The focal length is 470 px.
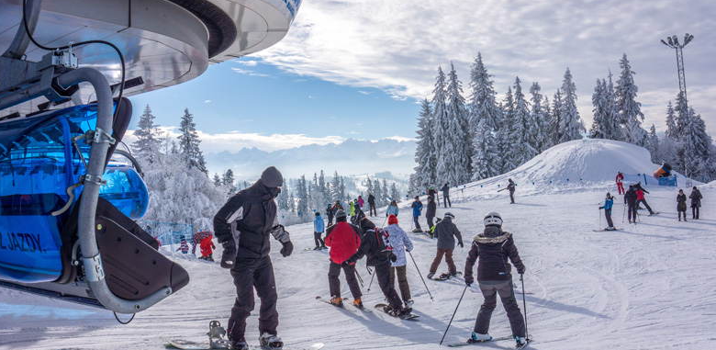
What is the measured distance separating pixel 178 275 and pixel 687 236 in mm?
18330

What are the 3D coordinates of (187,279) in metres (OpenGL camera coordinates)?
(-1.19, -0.73, -3.29)

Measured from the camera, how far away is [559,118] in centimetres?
6070

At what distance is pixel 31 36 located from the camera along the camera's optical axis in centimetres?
303

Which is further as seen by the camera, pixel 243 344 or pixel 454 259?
pixel 454 259

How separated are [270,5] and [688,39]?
65629 mm

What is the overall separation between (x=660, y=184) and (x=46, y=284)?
38472mm

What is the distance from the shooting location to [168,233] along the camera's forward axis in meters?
23.3

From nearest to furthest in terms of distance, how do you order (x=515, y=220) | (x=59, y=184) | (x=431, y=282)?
(x=59, y=184) → (x=431, y=282) → (x=515, y=220)

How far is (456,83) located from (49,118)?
158 ft

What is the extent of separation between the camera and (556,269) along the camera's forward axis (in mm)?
12337

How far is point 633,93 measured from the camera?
2253 inches

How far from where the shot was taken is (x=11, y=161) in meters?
2.98

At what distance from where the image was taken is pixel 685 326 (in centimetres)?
711

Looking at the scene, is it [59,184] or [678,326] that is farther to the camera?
[678,326]

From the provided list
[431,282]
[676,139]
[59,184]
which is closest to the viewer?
[59,184]

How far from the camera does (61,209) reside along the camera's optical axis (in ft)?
8.75

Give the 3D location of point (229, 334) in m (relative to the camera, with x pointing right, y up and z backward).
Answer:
(-1.52, -1.90, -5.60)

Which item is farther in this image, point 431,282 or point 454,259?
point 454,259

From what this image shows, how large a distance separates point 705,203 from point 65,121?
28750 mm

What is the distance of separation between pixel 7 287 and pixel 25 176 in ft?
5.32

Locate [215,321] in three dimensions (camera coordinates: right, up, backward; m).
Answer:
(-1.78, -1.83, -5.88)

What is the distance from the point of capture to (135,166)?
4.24 meters
